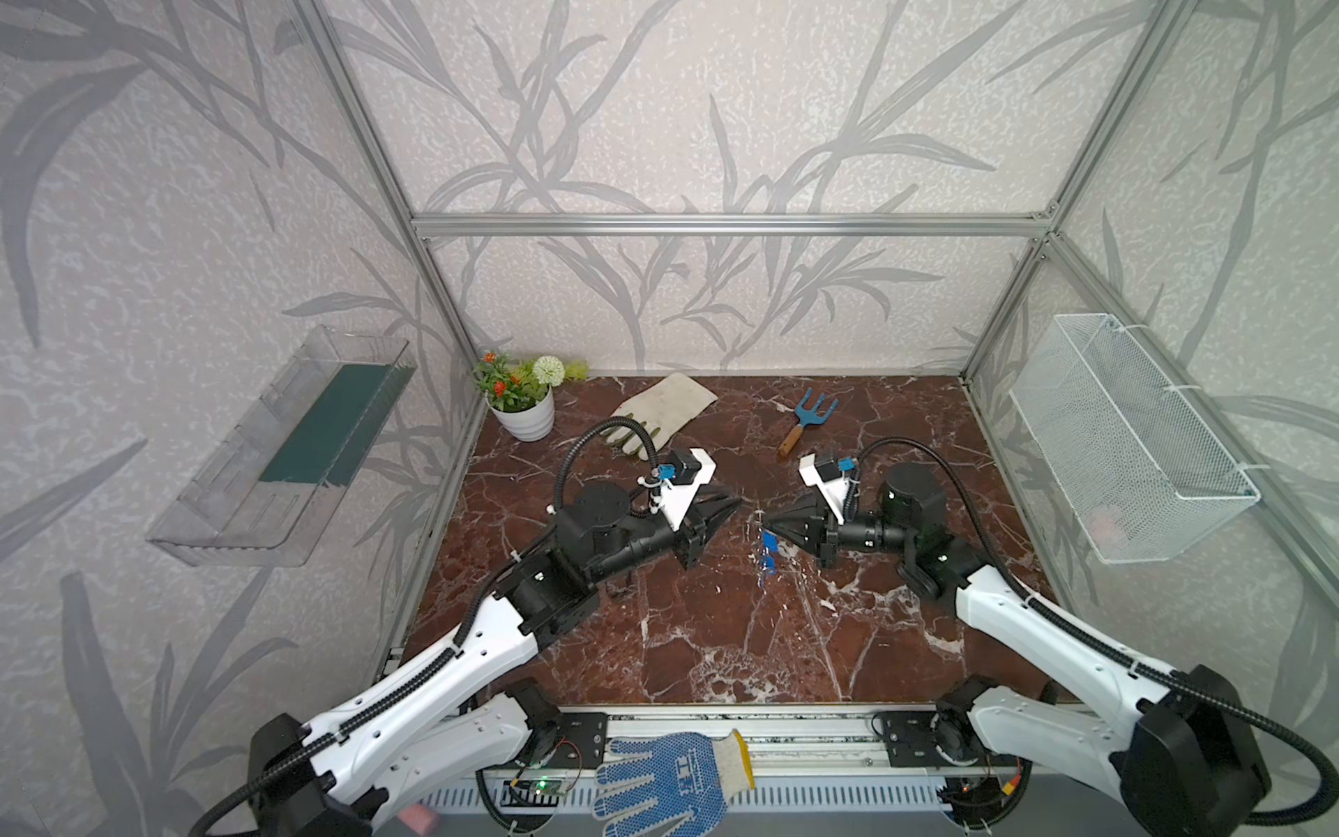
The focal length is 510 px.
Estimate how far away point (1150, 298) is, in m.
0.791
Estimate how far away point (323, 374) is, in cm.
77.2
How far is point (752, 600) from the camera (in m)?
0.891
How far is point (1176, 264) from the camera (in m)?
0.747
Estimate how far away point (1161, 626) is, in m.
0.768
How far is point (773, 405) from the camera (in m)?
1.184
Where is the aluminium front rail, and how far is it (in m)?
(807, 764), 0.741 m
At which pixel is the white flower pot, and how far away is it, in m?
(533, 423), 1.059 m
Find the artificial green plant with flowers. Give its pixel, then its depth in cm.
(517, 383), 99.7 cm
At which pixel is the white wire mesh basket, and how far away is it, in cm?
(1148, 475), 64.0 cm
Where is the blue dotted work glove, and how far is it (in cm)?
(698, 766), 72.5 cm
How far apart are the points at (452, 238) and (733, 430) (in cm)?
68.6
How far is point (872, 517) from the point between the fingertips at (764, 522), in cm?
14.4
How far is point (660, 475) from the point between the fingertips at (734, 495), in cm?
15.1
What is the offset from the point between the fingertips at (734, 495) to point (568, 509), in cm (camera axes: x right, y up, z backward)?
-17.2, 0.9, 15.3
